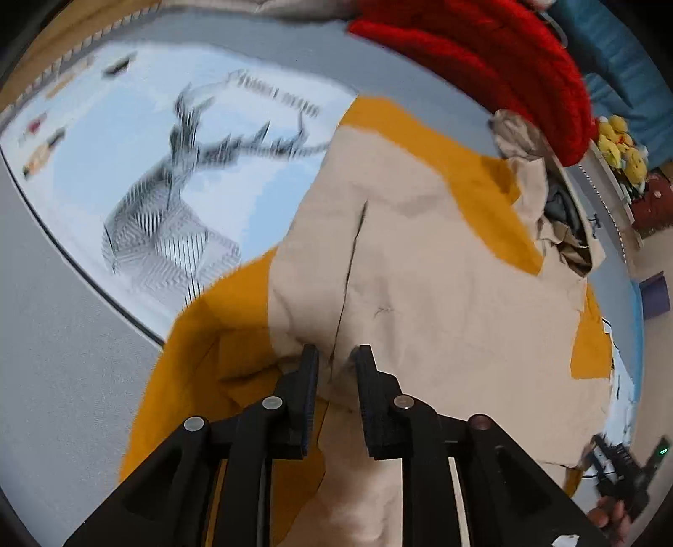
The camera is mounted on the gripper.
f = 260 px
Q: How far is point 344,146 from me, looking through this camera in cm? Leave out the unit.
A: 16.8
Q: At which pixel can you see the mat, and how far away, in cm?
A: 147,168, 15.6 centimetres
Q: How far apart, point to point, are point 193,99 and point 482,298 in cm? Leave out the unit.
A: 33.3
